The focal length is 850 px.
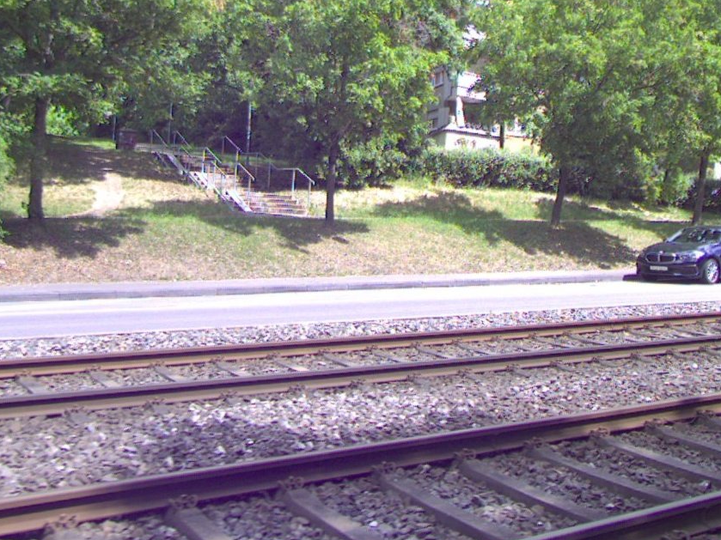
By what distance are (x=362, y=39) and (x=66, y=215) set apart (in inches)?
360

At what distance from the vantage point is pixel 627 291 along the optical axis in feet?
54.2

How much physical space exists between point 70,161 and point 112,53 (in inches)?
517

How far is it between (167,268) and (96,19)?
4883mm

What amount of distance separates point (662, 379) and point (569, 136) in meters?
19.1

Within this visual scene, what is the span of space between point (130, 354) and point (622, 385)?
14.9 ft

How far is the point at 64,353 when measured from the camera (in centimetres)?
766

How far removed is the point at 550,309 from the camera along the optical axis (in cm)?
1254

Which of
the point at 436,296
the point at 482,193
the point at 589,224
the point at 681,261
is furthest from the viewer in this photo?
the point at 482,193

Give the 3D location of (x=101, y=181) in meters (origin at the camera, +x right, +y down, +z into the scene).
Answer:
(-8.23, -2.68, 26.13)

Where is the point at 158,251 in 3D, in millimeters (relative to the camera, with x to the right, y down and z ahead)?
(-4259, -365, 17473)

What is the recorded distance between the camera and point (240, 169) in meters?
32.5

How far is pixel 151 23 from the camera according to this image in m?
15.9

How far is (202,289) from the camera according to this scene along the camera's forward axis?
1529 cm

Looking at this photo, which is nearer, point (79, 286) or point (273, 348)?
point (273, 348)

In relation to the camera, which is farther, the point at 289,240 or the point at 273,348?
the point at 289,240

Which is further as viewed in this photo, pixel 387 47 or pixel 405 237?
pixel 405 237

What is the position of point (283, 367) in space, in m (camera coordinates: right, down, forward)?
(-0.69, 0.82, 7.40)

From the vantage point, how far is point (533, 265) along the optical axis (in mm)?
22549

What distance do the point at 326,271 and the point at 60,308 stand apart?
786 cm

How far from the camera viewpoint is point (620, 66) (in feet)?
88.1

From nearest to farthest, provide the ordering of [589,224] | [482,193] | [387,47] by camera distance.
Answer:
[387,47] < [589,224] < [482,193]

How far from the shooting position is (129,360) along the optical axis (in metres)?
8.04
